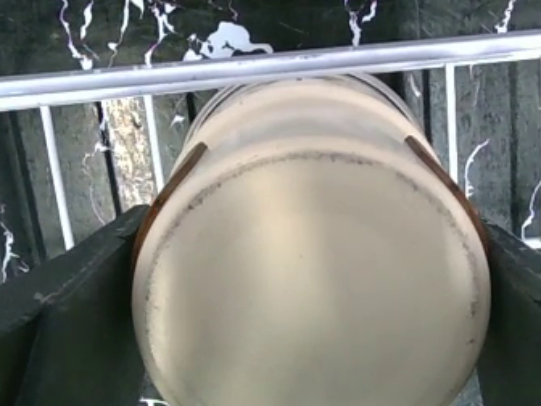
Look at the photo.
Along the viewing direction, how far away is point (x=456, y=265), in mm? 106 millimeters.
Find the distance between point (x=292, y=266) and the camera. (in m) 0.107 meters.
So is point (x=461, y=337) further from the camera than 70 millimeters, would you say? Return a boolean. True
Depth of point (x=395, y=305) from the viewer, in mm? 109 millimeters.
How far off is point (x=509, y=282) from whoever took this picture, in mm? 113 millimeters.
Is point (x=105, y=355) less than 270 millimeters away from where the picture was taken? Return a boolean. True
